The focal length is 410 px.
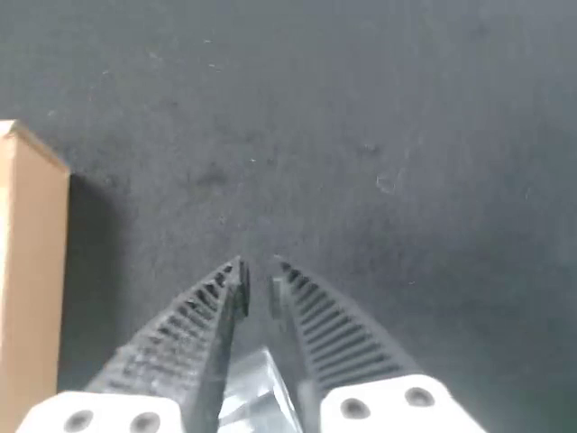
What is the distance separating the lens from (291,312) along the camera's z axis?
104 mm

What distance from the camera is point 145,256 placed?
21.9 cm

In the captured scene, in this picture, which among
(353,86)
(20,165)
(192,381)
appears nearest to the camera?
(192,381)

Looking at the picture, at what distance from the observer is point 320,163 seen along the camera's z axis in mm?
228

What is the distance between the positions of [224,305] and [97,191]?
15.4 cm

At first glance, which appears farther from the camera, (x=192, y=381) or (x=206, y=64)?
(x=206, y=64)

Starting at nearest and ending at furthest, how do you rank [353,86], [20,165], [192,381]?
[192,381], [20,165], [353,86]

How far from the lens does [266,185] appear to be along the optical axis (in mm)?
227

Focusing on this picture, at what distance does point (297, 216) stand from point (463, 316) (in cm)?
9.8

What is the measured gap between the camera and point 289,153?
229mm

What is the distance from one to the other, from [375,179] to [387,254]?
1.67 inches

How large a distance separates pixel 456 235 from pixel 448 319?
0.04 meters

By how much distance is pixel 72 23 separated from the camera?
0.26 m

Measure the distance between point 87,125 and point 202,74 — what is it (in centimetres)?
7.4

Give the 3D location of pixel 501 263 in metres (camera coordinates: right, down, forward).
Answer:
(0.112, 0.026, 0.211)

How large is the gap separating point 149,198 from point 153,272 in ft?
0.14

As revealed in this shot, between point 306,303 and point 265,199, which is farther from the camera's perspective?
point 265,199

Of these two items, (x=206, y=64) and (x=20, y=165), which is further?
(x=206, y=64)

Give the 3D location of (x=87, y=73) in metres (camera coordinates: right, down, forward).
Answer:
(-0.119, -0.084, 0.250)

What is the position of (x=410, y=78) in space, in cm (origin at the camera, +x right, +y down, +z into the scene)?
(7.3, -7.7, 23.6)

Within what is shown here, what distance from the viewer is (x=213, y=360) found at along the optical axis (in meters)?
0.10

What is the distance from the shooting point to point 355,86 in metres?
0.24

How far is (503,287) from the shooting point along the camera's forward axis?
0.21m
